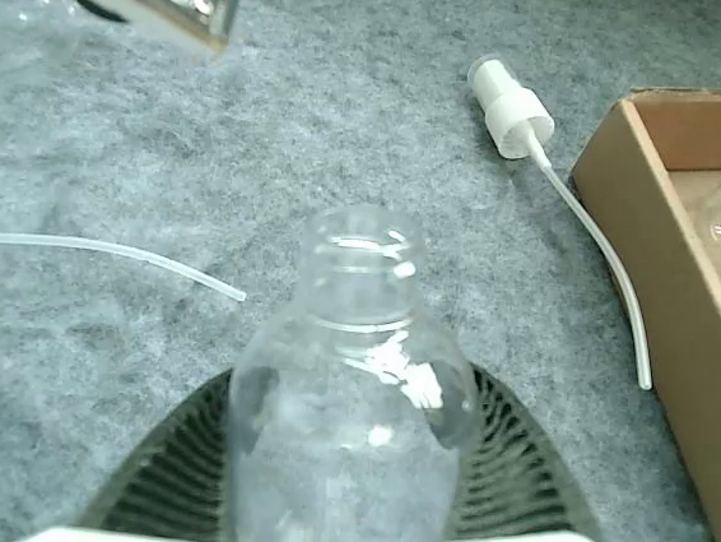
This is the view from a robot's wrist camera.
is the surface at (389,130) closer than 40 centimetres to the camera
Return a boolean.
True
is the surface at (419,152) closer than 15 centimetres to the camera
Return a boolean.
False
is the surface at (683,522) closer than 40 centimetres to the camera
Return a boolean.
True
is the surface at (661,93) closer than 10 centimetres to the camera
Return a boolean.
False
is the surface at (145,248) closer than 40 centimetres to the camera
Return a boolean.
True
is the surface at (115,376) closer than 9 centimetres to the camera
Return a boolean.
False
How far away from the viewer does the surface at (373,29) sit (centimetres)? A rough figure will do. Tell me briefly.
I'd estimate 26 centimetres.
